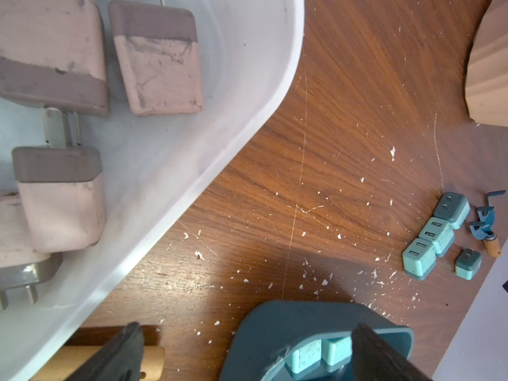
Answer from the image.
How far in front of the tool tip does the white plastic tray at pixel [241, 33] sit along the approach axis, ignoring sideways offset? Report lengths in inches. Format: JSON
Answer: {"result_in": 3.8}
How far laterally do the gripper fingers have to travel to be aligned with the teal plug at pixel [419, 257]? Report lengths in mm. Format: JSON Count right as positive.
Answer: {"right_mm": 254}
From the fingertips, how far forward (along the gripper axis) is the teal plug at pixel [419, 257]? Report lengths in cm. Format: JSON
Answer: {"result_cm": 17.9}
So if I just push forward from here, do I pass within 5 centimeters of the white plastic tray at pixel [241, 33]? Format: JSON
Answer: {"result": false}
